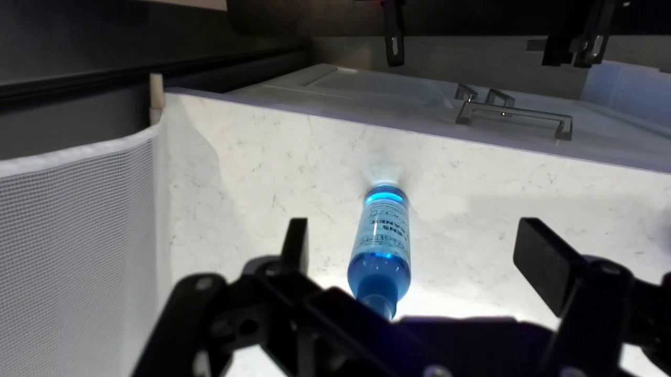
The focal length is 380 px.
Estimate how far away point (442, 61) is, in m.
1.288
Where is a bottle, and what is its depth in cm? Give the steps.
Pixel: (378, 270)
Opposite edges: (354, 243), (409, 257)
Size in pixels = √((409 - 354)² + (257 - 243)²) = 57 px
Real size ≈ 4.3 cm
Distance = focal length × real size / size in pixels = 380 × 4.3 / 57 = 28.7 cm
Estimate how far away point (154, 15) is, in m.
0.405
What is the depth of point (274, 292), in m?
0.105
